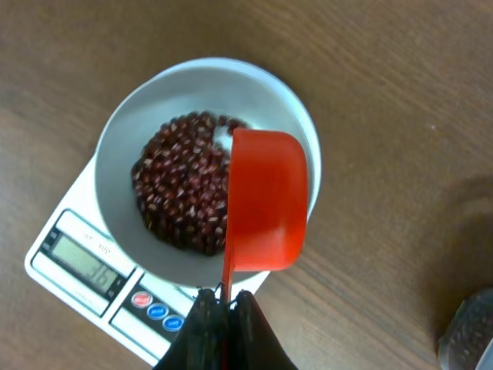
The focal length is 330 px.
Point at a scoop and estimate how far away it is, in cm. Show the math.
Position in the image: (267, 196)
Endpoints: (228, 214), (306, 220)
Apparent size = sqrt((306 - 228)^2 + (220 - 214)^2) = 78 px
Actual size: about 2.4 cm
Distance = focal length * actual size / apparent size = 330 * 2.4 / 78 = 10.2 cm
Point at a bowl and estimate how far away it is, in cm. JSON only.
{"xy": [219, 85], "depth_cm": 19.7}
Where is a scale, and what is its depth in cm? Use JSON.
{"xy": [133, 303], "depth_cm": 24.5}
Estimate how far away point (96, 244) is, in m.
0.24
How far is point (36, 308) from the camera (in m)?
0.26
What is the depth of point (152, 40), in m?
0.27
